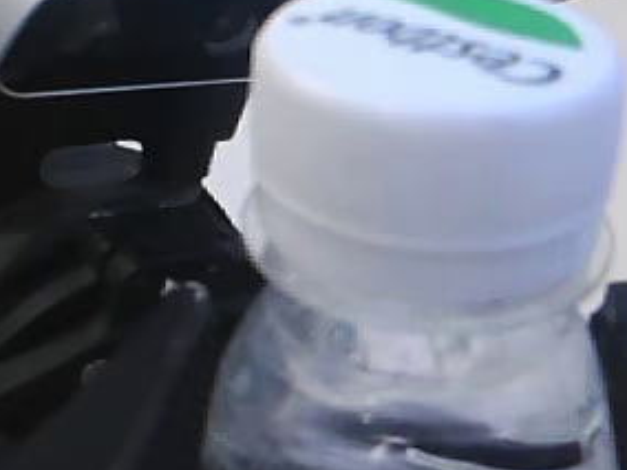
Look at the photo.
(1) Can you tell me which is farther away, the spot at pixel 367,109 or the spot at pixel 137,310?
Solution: the spot at pixel 137,310
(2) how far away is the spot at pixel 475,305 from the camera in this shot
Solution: about 9.1 centimetres
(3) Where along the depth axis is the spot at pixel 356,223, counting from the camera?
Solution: about 8.9 centimetres
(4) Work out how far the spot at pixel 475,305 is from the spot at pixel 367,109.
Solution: about 1.9 centimetres
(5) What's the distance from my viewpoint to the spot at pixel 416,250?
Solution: about 8.8 centimetres
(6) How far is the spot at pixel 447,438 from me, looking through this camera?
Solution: about 9.4 centimetres
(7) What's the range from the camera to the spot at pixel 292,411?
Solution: about 9.8 centimetres
